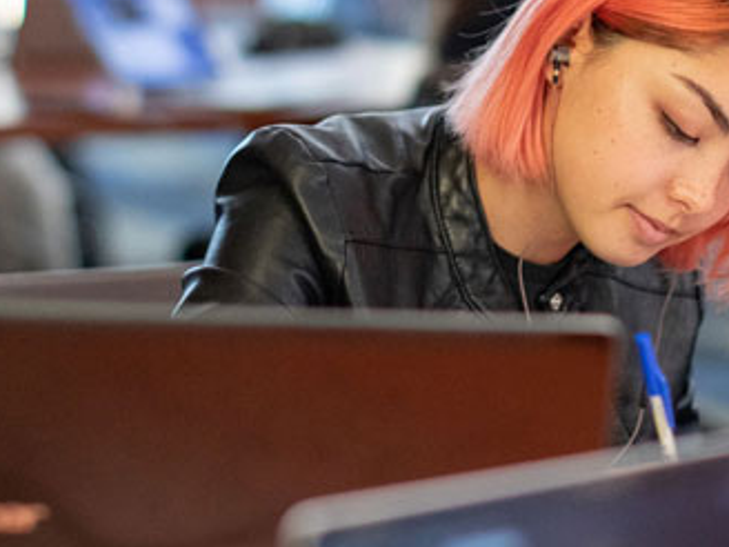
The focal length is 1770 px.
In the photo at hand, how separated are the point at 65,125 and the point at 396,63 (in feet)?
3.97

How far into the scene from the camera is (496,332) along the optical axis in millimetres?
845

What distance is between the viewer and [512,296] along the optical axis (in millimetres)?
1554

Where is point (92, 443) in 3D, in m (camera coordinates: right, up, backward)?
(-0.13, -0.08, -0.85)

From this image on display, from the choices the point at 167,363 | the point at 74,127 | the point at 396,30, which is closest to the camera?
the point at 167,363

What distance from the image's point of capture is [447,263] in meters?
1.55

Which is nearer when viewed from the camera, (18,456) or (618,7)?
(18,456)

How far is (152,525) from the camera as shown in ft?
2.81

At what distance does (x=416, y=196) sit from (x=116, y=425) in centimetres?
73

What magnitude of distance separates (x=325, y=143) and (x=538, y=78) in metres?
0.19

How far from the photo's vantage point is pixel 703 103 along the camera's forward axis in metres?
1.39

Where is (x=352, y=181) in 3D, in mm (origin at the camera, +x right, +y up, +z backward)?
(-10, 79, -1516)

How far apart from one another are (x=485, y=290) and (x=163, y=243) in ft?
14.5

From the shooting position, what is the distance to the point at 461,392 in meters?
0.85

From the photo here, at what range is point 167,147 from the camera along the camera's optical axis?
26.5 ft

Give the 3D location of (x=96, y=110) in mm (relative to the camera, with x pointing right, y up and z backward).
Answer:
(-501, 306, -3326)

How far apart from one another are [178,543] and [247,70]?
324 cm

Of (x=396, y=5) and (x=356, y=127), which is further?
(x=396, y=5)

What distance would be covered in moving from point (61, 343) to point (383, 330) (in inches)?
6.0

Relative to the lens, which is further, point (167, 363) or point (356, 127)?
point (356, 127)

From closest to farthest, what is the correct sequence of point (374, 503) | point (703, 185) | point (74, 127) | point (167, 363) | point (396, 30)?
point (374, 503) < point (167, 363) < point (703, 185) < point (74, 127) < point (396, 30)

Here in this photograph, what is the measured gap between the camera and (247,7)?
8.49 m

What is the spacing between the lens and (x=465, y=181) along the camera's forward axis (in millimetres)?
1561
